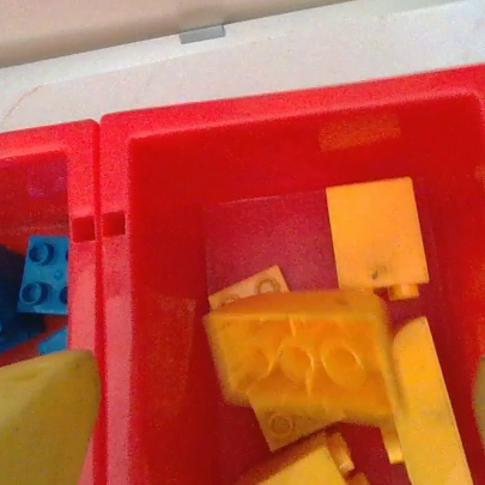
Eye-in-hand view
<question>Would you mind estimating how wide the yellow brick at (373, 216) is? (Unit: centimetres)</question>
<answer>Approximately 3.2 centimeters.</answer>
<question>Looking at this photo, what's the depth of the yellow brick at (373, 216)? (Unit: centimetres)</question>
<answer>Its depth is about 17.2 centimeters.</answer>
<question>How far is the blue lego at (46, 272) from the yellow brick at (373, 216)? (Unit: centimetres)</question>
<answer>Somewhere around 13.2 centimeters.</answer>
